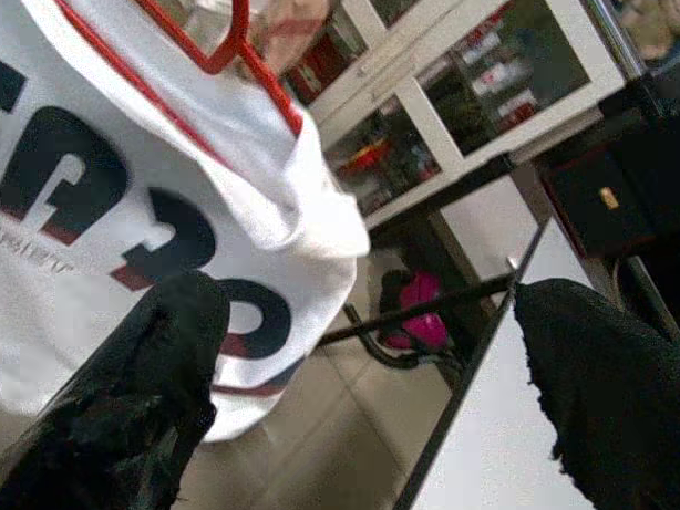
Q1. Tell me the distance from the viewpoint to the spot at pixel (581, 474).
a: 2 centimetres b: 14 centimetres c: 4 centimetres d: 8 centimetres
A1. d: 8 centimetres

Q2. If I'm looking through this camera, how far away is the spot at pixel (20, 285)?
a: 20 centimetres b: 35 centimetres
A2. b: 35 centimetres

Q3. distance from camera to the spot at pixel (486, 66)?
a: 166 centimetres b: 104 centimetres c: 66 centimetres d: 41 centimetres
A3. b: 104 centimetres

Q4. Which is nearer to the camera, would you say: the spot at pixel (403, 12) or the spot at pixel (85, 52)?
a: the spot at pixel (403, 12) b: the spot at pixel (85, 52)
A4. b: the spot at pixel (85, 52)

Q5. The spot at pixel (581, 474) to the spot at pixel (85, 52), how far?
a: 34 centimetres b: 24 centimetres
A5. b: 24 centimetres

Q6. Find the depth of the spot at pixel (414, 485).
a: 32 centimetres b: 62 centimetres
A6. a: 32 centimetres

